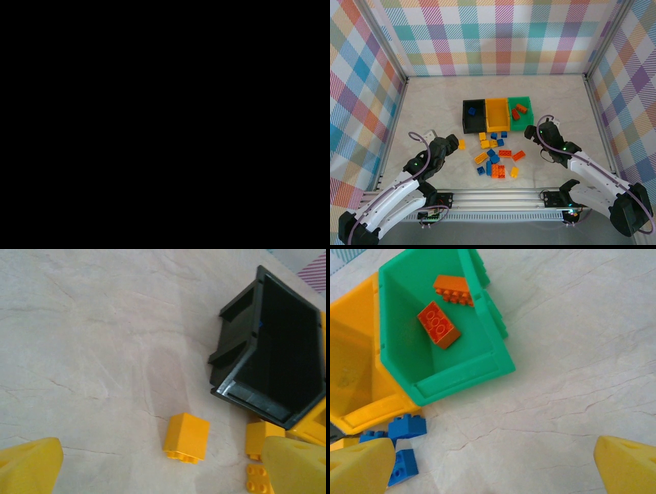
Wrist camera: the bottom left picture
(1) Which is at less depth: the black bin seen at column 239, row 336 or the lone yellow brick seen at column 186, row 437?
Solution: Closer: the lone yellow brick
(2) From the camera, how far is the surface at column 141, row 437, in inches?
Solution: The camera is 8.1 in from the surface at column 141, row 437.
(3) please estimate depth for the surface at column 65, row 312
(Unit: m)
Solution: 0.216 m or so.
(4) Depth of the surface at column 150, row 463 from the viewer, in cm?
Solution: It's about 20.0 cm away.
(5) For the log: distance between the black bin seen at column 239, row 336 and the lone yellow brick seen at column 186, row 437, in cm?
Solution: 13.2 cm or so.
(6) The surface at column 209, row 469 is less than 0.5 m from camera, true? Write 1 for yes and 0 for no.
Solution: 1
